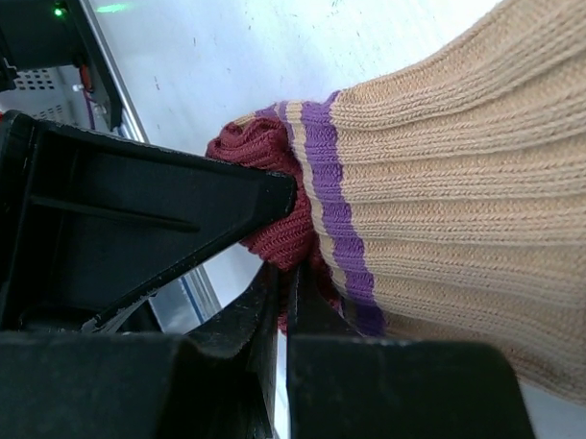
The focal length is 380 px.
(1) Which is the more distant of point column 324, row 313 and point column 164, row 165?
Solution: point column 164, row 165
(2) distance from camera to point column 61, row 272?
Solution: approx. 0.126 m
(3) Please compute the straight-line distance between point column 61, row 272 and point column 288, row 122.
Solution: approx. 0.090 m
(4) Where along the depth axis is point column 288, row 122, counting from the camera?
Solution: approx. 0.111 m
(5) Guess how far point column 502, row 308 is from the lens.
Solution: approx. 0.081 m
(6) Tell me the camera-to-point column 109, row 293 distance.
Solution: approx. 0.126 m
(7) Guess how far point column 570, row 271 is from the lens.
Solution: approx. 0.067 m
